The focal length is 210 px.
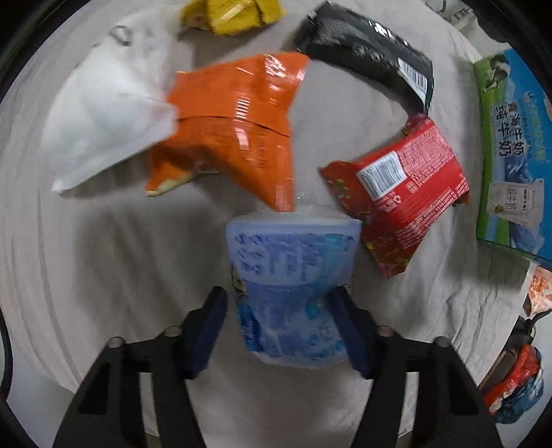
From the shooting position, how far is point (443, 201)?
4.21 inches

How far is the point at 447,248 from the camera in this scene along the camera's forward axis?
0.12m

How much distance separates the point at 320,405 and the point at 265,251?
0.446ft

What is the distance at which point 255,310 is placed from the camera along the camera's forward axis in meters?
0.10

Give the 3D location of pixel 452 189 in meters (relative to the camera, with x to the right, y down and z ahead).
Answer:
(0.120, -0.030, 0.106)

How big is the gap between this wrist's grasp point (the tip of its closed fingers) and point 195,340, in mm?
70

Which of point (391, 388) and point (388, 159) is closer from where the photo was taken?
point (391, 388)

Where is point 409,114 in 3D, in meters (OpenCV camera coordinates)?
(0.087, -0.078, 0.103)

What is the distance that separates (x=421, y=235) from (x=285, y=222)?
88 millimetres

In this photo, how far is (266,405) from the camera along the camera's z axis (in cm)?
11.8

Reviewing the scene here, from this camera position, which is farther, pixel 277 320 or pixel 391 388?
pixel 277 320

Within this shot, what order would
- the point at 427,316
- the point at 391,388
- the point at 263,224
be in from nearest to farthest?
1. the point at 391,388
2. the point at 263,224
3. the point at 427,316

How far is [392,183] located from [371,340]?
83mm

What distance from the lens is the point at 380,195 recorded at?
0.343ft

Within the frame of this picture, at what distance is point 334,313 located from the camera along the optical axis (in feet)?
0.31

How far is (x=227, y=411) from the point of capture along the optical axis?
116mm

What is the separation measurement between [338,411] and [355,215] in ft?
0.51

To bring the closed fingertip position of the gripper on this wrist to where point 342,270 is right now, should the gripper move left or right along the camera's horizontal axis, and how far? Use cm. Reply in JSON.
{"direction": "right", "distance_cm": 3.1}

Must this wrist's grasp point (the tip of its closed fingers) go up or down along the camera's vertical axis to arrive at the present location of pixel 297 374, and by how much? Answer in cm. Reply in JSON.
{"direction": "down", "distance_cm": 5.8}

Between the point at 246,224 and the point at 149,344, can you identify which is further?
the point at 246,224

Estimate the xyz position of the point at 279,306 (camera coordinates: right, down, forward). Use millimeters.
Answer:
(1, 35, 97)

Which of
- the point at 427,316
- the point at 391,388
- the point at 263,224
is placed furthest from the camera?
the point at 427,316

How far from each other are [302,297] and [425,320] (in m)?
0.10

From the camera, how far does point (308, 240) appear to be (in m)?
0.09

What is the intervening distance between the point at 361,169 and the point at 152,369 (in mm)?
126

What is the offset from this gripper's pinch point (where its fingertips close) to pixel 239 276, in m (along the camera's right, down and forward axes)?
(-0.018, -0.015, -0.032)

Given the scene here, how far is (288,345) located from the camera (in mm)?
102
